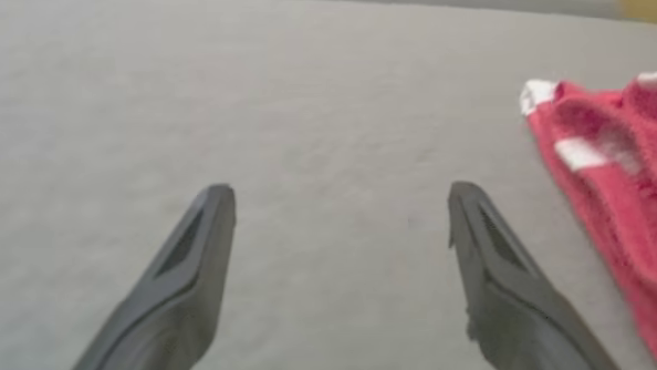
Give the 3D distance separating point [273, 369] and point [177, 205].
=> Approximately 0.066 metres.
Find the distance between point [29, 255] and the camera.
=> Approximately 0.159 metres.
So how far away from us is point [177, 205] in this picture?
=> Approximately 0.182 metres.
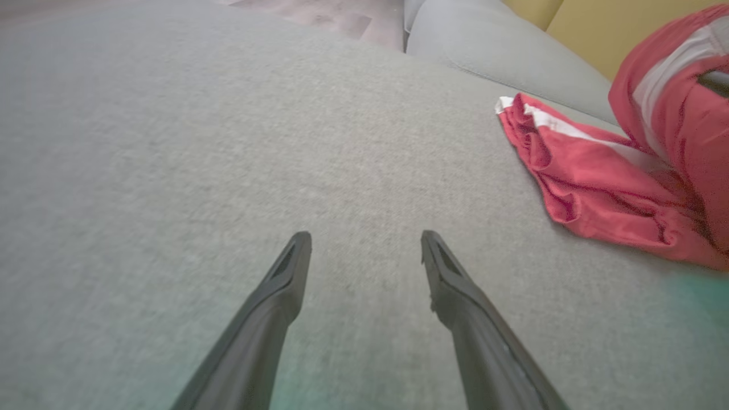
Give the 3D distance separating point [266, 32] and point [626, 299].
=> Approximately 0.364 metres.
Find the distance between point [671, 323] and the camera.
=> Approximately 0.145 metres.
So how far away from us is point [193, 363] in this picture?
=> Approximately 0.093 metres.
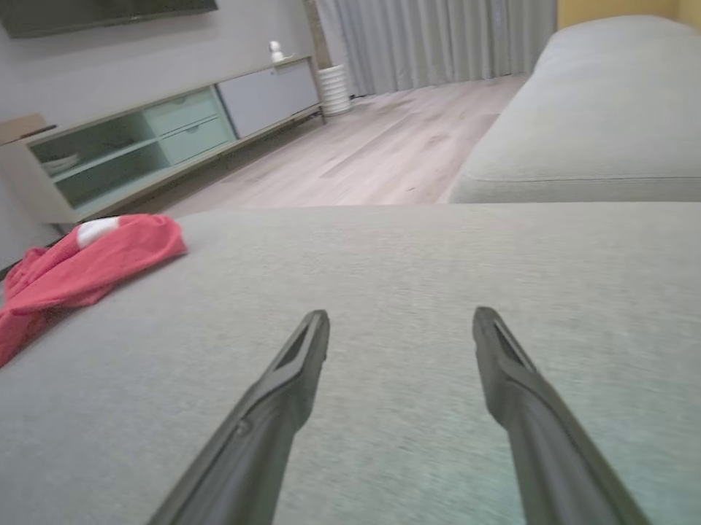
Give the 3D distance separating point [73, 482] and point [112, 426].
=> Approximately 0.032 metres.
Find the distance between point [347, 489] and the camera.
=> Approximately 0.138 metres.
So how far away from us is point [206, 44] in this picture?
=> Approximately 2.494 metres.
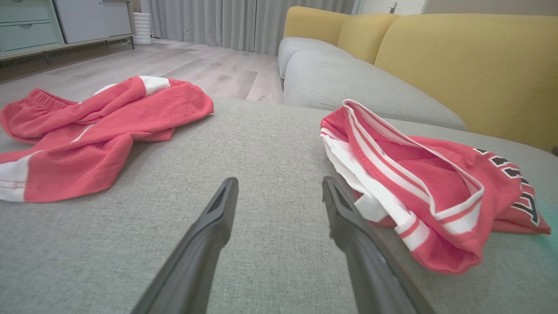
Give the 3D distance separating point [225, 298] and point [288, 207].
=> Approximately 0.086 metres.
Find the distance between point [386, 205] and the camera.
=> Approximately 0.166 metres.
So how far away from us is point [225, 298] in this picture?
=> Approximately 0.134 metres.
